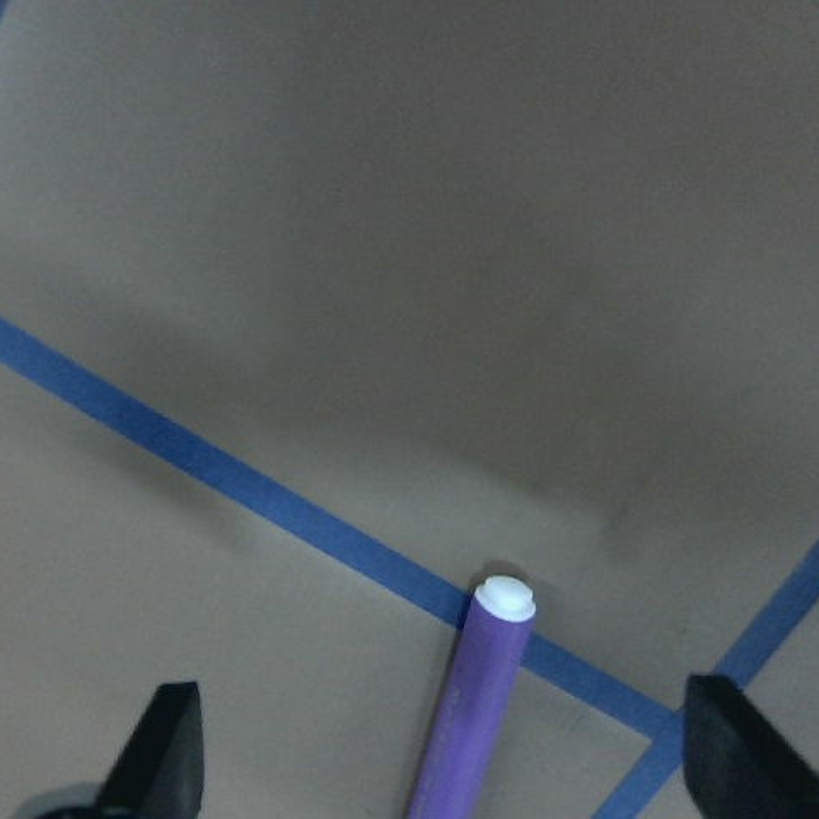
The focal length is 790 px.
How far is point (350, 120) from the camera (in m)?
0.18
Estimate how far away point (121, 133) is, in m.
0.18
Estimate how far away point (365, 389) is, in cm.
19.2
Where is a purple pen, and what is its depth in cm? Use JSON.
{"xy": [499, 623], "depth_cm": 19.0}
